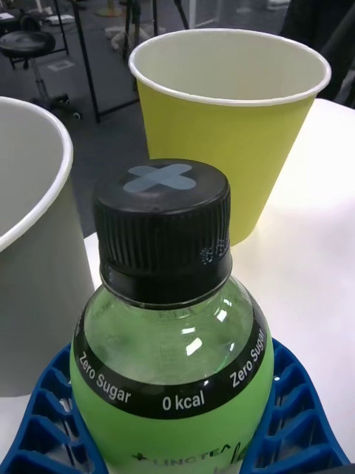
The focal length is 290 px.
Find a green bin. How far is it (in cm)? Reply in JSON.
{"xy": [222, 141], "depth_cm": 27.3}
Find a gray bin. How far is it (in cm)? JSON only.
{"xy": [29, 296], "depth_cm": 19.0}
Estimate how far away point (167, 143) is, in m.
0.304
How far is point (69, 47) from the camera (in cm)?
297.1
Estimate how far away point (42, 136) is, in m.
0.245
